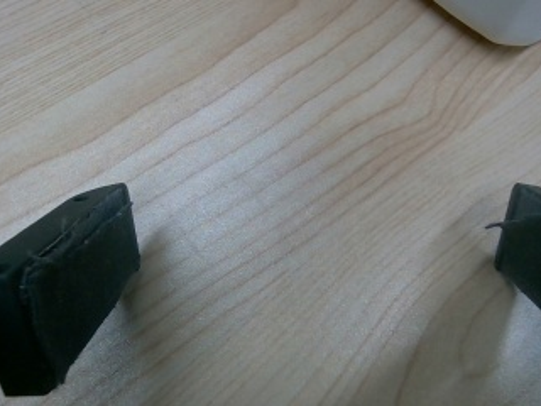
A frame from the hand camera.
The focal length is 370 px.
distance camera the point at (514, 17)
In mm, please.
105 mm

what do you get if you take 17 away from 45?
45 minus 17 is 28.

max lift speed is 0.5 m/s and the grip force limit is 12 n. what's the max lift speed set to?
the max lift speed is 0.5 m/s.

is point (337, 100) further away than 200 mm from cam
No

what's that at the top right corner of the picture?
a pale, smooth object, partly cut off

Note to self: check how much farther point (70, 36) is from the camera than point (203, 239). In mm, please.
27 mm

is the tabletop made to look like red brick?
no, the tabletop has a light wood grain look.

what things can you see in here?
two dark gripper fingers, a wood-grain surface, a pale object

